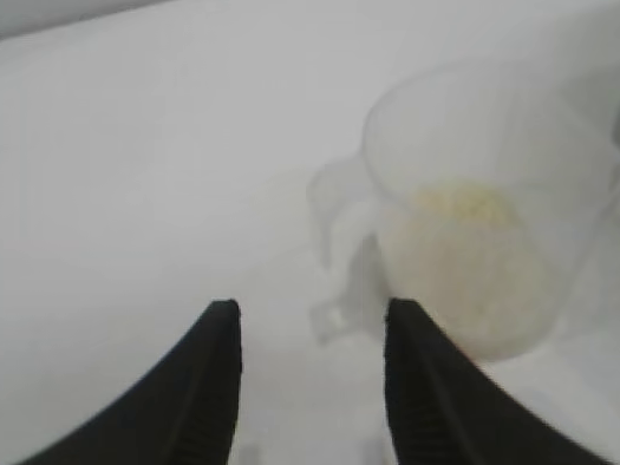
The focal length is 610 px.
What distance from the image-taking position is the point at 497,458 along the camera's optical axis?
0.233 feet

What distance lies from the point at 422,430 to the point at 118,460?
0.149 ft

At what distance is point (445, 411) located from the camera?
83mm

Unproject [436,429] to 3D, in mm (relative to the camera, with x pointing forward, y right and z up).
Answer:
(85, 17, -27)

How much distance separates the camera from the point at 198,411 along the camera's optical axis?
0.086m

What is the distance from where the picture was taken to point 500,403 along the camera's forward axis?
0.086 metres

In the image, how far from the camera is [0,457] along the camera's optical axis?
0.200m

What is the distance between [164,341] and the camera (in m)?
0.217

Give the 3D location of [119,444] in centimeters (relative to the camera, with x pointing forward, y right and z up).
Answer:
(7.4, -2.2, -2.5)

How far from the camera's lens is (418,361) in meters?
0.096

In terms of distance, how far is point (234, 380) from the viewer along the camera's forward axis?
4.53 inches

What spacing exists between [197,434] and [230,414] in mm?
29

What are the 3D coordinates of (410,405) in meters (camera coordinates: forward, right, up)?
(0.102, 0.016, -0.028)

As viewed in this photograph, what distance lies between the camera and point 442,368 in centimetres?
9.4
